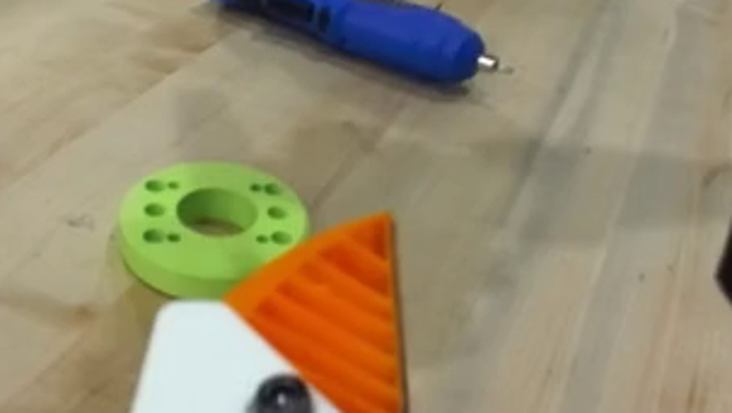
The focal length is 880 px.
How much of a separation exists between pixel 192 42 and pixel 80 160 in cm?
15.6

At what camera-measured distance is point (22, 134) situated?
478 mm

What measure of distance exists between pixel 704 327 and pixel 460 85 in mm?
242

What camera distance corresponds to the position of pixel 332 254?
0.15 metres

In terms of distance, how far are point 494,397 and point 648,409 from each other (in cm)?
7.0

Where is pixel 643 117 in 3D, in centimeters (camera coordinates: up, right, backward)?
(6.2, 19.3, -61.4)

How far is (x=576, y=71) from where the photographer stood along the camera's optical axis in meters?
0.66

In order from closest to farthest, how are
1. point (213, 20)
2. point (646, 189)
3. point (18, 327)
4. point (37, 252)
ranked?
point (18, 327)
point (37, 252)
point (646, 189)
point (213, 20)

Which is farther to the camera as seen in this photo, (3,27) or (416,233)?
(3,27)

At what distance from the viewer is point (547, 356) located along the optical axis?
0.41m

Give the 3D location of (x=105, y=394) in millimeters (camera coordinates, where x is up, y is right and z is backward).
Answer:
(-75, -104, -348)

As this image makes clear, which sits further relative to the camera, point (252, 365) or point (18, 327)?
point (18, 327)

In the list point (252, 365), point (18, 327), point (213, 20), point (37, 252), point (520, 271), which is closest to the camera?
point (252, 365)

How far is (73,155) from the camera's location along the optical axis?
471 mm

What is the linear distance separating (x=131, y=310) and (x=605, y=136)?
0.34 meters

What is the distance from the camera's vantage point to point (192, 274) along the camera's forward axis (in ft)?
1.26

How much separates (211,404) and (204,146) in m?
0.39

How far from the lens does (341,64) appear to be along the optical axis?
0.61 m

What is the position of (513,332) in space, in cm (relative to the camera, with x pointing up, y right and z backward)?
(-5.9, 6.9, -41.7)

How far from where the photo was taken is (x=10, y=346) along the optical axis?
1.179 feet

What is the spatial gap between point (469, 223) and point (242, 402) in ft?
1.22

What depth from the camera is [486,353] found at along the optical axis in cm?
40.2

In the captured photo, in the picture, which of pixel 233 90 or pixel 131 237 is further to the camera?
pixel 233 90
